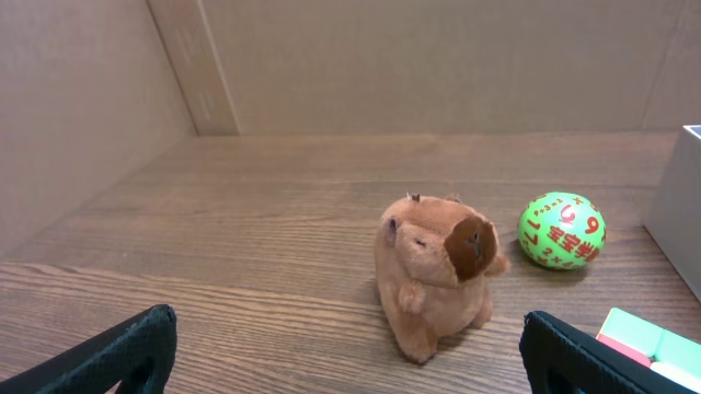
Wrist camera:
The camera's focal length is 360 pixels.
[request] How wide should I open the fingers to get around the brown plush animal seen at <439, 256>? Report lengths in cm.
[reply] I'd say 9.0 centimeters.
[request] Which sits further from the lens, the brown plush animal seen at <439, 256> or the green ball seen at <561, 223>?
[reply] The green ball is the more distant one.
